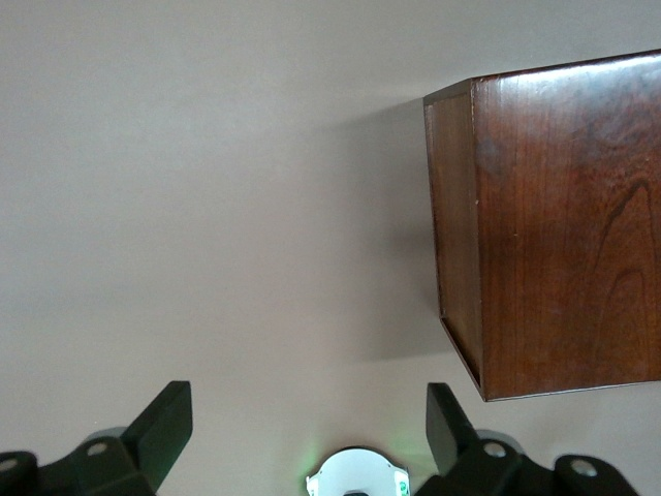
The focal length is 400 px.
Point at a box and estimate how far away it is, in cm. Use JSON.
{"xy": [558, 226], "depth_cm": 39.4}
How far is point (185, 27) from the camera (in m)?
0.542
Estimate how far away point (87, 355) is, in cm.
68.6
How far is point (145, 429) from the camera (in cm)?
11.5
